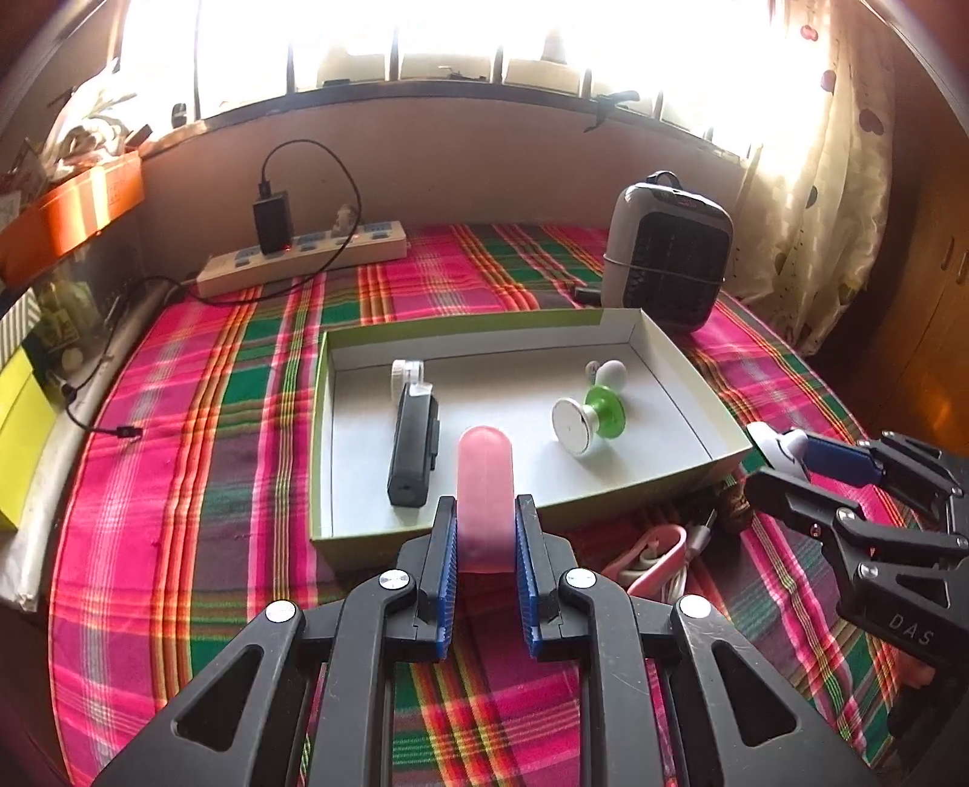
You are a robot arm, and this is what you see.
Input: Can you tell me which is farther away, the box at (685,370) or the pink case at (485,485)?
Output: the box
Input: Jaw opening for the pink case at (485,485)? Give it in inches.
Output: About 0.7 in.
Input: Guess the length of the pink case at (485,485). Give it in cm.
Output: around 4.7 cm
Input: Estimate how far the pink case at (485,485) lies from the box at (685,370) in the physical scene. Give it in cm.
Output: It's about 19.4 cm.
